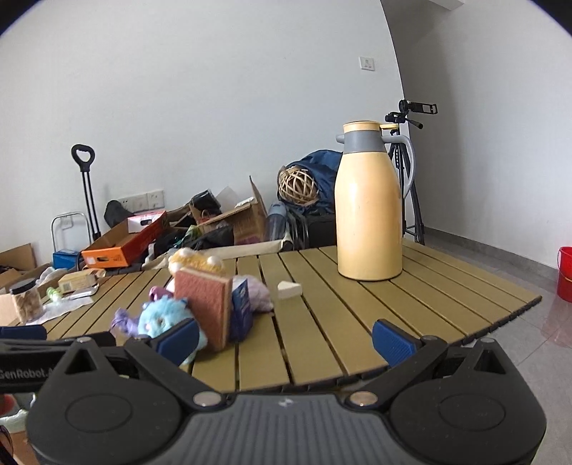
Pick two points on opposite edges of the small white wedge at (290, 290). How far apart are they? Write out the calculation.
Actual span: about 4.5 cm
Endpoints: (277, 290), (302, 290)
Span in the image = 302 - 277 = 25 px
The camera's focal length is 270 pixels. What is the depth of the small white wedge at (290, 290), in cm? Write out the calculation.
Distance = focal length * actual span / span in the image = 270 * 4.5 / 25 = 48.6 cm
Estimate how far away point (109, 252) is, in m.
0.740
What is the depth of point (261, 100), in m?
1.166
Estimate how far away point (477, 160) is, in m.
1.808
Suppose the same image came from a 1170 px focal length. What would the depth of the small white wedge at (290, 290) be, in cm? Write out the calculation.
Distance = focal length * actual span / span in the image = 1170 * 4.5 / 25 = 210.6 cm
